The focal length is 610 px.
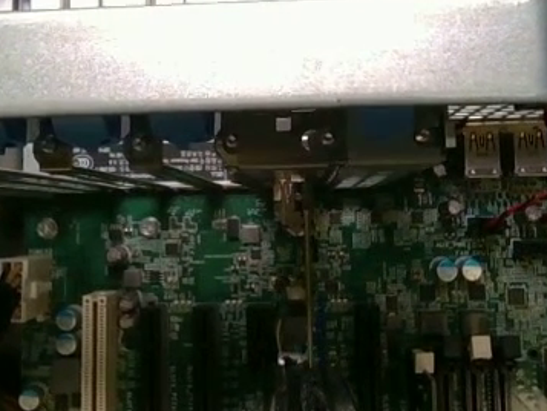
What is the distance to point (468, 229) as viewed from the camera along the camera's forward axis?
235mm

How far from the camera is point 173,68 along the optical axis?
0.088 metres

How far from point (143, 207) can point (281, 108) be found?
0.528ft

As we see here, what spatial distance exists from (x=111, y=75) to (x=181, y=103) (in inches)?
0.45

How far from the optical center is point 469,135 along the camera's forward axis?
21.9 centimetres

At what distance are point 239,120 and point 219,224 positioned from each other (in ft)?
0.375

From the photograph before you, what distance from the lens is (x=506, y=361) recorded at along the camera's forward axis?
0.722 feet

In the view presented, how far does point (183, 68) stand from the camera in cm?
8.8

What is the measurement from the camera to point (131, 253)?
0.240m

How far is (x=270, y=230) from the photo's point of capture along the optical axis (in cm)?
23.9

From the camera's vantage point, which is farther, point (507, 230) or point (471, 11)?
point (507, 230)

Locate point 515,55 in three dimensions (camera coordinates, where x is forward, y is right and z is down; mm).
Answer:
(86, 35, -22)

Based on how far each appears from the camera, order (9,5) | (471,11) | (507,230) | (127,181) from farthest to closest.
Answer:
1. (9,5)
2. (507,230)
3. (127,181)
4. (471,11)

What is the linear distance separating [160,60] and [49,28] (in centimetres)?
1.8

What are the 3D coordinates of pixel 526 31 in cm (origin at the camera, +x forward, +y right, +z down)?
(8.6, 3.7, -2.5)

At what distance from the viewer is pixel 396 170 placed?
0.495 ft

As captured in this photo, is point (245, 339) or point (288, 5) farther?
point (245, 339)
